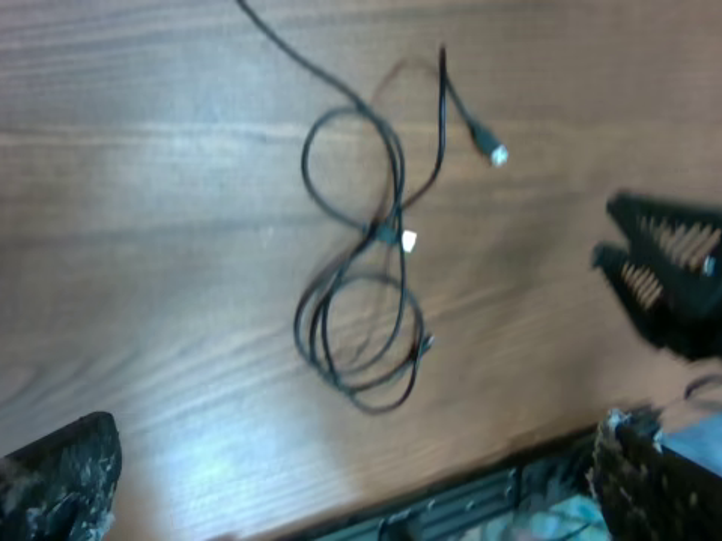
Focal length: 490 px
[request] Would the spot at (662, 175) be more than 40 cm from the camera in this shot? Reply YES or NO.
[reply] YES
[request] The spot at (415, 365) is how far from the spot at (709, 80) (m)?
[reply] about 0.511 m
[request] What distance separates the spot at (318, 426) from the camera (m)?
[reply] about 0.447 m
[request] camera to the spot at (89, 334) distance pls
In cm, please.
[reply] about 35.5 cm
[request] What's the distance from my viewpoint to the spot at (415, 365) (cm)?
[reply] about 48.1 cm
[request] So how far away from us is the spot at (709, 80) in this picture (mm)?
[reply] about 593 mm
